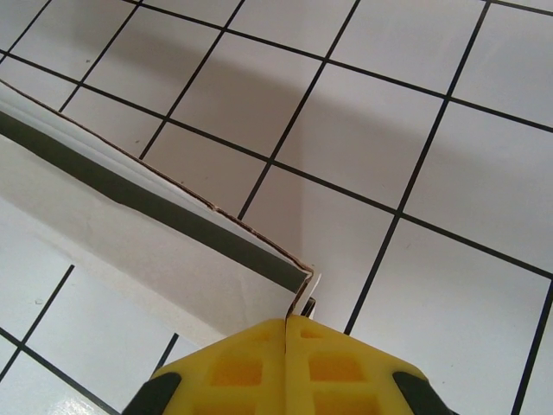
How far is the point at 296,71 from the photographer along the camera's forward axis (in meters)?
0.281

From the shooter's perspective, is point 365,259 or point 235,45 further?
point 235,45

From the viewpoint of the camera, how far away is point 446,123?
0.249 m

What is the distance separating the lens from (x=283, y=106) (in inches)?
10.73

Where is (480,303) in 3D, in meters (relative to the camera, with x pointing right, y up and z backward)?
(0.127, -0.057, -0.209)

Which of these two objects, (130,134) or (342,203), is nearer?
(342,203)

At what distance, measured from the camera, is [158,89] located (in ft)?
0.972

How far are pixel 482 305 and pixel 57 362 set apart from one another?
28.5 cm

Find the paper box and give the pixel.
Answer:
(164, 251)

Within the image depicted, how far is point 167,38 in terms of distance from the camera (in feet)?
1.028

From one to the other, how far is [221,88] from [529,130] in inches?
9.23

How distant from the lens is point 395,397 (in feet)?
0.181

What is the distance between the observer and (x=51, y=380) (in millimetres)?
232

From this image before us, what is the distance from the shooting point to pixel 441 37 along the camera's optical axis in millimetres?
272

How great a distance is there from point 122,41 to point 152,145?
0.404ft

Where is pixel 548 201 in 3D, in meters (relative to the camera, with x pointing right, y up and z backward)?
(0.179, 0.007, -0.222)

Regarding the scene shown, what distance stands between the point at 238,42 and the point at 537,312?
0.299m

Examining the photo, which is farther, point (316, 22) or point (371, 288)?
point (316, 22)
